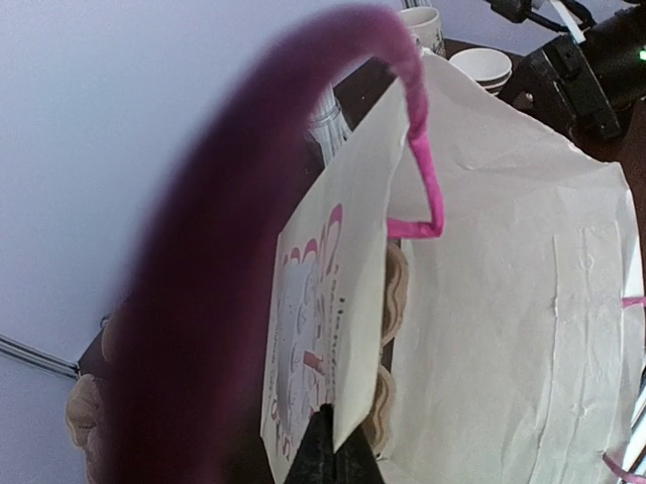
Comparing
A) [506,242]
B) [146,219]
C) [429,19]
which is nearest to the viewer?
[506,242]

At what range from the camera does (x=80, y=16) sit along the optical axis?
1.077ft

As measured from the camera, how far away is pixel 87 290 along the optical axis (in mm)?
567

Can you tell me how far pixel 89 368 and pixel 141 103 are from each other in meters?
0.541

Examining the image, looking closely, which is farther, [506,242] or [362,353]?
[506,242]

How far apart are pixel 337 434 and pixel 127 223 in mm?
635

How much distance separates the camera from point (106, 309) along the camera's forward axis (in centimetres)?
61.4

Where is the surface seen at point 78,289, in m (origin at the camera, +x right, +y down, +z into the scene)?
(-0.513, 0.077, 0.550)

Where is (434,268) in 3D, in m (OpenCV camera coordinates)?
(0.064, 0.011, 0.207)

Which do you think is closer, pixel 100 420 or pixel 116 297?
pixel 100 420

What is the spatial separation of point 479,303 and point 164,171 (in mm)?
574

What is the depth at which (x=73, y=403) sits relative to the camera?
1.241 ft

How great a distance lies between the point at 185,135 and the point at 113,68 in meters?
0.186

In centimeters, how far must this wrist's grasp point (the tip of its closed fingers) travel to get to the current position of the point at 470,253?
15.2

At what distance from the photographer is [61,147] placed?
0.416 meters

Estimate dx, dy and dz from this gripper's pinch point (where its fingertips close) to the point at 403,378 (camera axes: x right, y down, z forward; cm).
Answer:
(4.3, 2.6, 10.3)

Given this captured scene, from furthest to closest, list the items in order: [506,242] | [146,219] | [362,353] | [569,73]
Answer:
[146,219]
[506,242]
[569,73]
[362,353]

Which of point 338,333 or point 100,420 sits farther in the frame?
point 100,420

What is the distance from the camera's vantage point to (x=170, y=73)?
0.476 meters

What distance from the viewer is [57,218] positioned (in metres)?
0.464

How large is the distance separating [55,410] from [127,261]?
364 mm

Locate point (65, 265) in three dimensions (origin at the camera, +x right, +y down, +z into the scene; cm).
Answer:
(-51.3, 2.6, 51.2)

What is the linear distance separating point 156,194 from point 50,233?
8.72 inches

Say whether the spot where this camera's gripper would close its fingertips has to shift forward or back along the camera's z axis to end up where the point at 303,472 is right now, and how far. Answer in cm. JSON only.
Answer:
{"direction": "back", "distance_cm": 3.2}

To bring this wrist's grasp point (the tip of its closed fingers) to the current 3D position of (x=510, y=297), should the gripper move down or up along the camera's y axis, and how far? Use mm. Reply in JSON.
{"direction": "up", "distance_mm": 22}

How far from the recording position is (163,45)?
44.2cm

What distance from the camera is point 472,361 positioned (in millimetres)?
197
